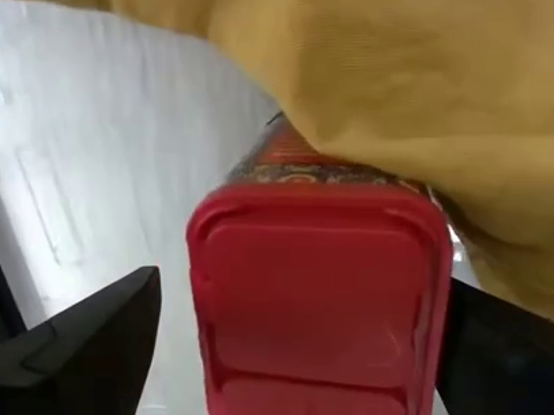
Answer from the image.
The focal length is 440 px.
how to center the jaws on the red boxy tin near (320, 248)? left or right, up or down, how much right by 2 millimeters; up by 25 millimeters
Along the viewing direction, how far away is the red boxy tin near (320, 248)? 72 millimeters
